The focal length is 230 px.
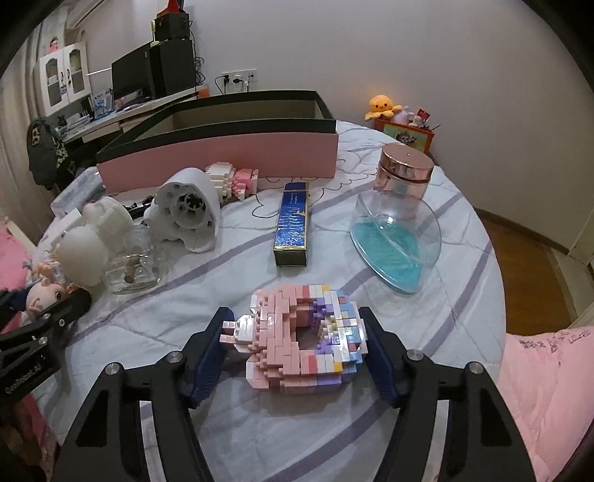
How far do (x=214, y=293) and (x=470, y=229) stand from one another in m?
0.221

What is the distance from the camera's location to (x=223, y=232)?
0.162 m

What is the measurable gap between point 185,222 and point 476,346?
20.6cm

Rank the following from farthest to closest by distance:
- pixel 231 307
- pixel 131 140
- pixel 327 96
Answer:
pixel 327 96, pixel 131 140, pixel 231 307

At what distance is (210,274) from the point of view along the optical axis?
135mm

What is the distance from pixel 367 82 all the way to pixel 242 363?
4.725 ft

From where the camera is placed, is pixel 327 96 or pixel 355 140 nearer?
pixel 355 140

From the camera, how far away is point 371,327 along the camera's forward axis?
3.66 inches

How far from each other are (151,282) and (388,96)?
1.446m

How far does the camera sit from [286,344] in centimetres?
8.5

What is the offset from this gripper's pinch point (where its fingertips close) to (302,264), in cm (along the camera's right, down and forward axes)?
(0.5, -3.1, 1.0)

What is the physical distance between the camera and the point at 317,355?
81mm

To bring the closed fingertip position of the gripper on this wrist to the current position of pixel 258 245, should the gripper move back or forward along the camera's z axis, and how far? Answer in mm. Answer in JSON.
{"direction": "forward", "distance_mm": 24}

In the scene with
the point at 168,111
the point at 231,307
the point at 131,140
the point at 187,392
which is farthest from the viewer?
the point at 168,111

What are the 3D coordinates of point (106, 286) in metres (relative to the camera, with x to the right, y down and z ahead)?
(-0.135, 0.023, 0.124)

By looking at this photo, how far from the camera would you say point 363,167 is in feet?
0.751

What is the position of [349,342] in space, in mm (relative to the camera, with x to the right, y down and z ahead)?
(23, 35, 86)

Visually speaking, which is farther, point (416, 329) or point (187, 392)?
point (416, 329)

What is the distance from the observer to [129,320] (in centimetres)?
10.9

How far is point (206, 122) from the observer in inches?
14.16

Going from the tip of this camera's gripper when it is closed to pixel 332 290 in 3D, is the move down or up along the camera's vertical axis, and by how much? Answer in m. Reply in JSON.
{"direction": "up", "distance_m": 0.019}

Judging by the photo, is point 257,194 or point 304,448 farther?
point 257,194

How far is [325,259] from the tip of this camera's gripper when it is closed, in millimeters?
41

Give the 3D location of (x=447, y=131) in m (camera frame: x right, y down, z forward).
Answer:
(0.974, -0.774, 1.034)

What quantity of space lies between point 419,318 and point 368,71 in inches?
55.05

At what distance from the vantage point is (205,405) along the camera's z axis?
0.083 metres

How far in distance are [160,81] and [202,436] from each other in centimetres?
151.3
